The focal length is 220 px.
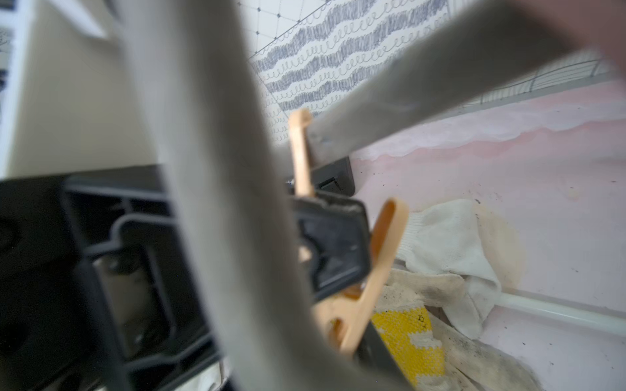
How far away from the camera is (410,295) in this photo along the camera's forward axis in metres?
0.27

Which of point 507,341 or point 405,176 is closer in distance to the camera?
point 507,341

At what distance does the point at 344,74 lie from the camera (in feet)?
1.57

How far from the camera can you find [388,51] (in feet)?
1.37

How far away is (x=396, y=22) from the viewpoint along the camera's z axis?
0.38 meters

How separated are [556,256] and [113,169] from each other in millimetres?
368

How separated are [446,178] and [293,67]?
15.47 inches

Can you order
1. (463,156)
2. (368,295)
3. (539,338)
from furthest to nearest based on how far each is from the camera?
(463,156) > (539,338) > (368,295)

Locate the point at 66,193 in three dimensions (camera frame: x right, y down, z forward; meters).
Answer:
(-0.064, -0.001, 0.057)

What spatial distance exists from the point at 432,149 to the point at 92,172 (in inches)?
17.95

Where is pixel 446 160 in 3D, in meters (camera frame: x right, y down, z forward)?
(0.229, -0.057, 0.381)

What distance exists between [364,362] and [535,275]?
28.4 centimetres

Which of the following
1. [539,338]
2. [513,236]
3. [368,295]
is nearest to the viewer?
[368,295]

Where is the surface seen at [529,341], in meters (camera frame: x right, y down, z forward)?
(0.206, 0.130, 0.217)

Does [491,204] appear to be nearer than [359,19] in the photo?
Yes

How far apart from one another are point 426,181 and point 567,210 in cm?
16.1

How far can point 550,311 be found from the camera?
22.0cm

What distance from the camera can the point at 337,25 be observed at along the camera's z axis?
413mm

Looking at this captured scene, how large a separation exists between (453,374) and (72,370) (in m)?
0.28

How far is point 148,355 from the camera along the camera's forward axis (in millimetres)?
63

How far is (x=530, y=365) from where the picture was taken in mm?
209

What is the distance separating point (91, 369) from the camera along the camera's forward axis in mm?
66

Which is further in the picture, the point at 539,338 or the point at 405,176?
the point at 405,176
